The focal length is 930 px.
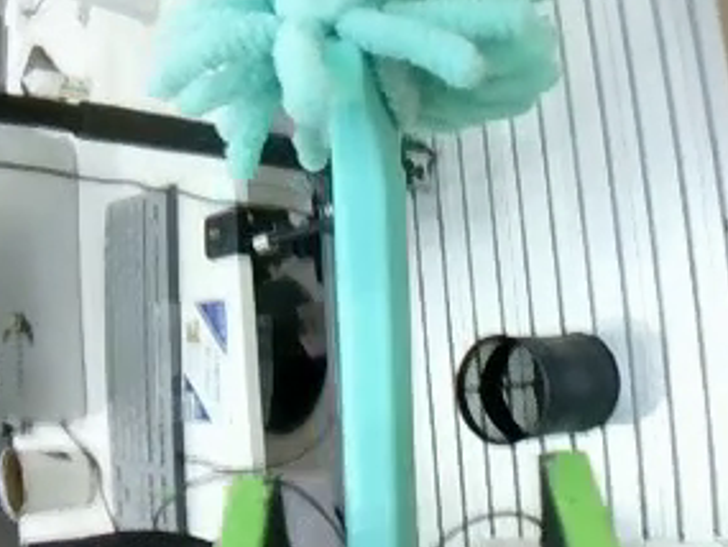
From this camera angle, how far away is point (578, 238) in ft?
1.964

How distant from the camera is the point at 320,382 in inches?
31.70

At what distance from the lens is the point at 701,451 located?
0.510 m

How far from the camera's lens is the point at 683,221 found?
53.0cm

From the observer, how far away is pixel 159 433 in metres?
0.881

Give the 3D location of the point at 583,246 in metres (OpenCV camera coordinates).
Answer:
(0.142, -0.017, 0.593)

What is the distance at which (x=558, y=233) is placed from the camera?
2.009ft

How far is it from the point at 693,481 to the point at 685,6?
0.942 ft

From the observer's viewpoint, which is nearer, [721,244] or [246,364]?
[721,244]

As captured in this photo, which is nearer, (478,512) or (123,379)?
(478,512)

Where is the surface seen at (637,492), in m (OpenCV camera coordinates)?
(0.167, 0.134, 0.544)

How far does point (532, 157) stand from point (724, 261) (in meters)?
0.177

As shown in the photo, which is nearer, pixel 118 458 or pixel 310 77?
pixel 310 77

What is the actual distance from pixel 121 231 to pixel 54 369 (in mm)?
163

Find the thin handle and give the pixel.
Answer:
(374,448)

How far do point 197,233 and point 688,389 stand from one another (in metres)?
0.499

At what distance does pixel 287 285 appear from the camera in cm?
80.4

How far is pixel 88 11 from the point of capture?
1048mm
